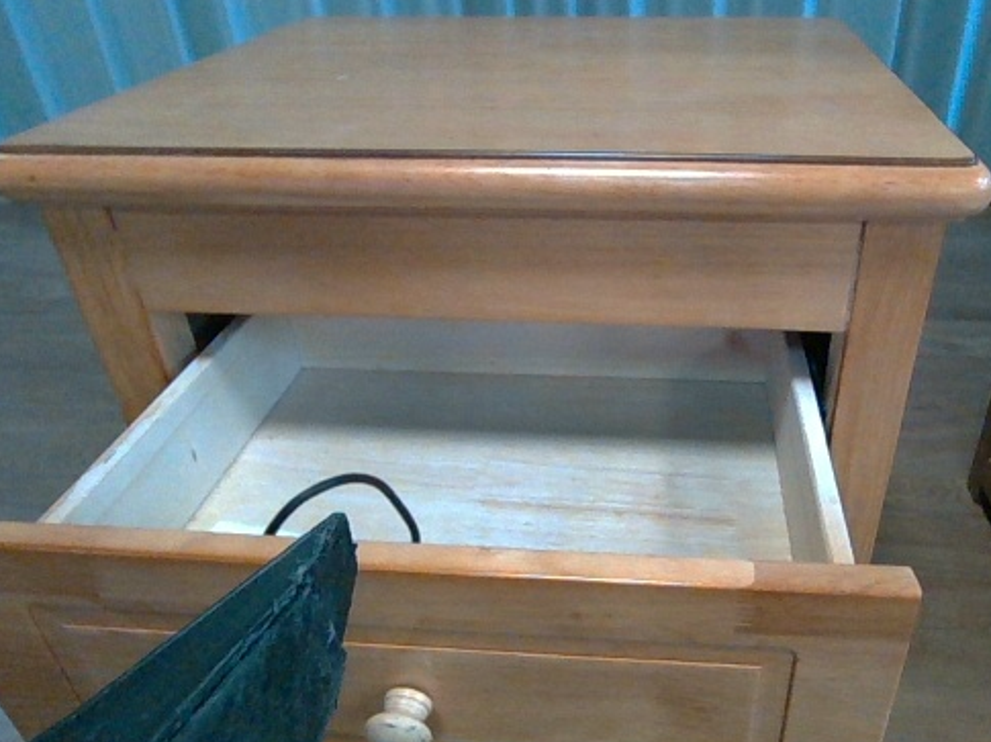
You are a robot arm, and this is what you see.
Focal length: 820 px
### Give me the depth of the drawer located at 634,616. In inches, please.
11.0in.

### How much higher or lower than the tool line is the drawer located at 634,616, as seen by the wrist camera (inches)?
5.9in down.

